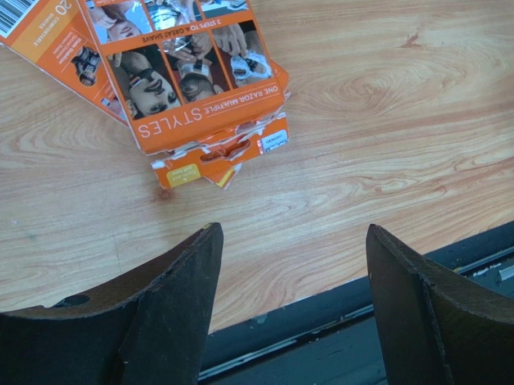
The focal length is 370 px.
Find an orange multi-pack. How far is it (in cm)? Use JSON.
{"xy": [177, 35], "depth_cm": 22.3}
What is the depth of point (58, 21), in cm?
22.4
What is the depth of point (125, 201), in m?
0.264
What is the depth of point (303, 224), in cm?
31.2
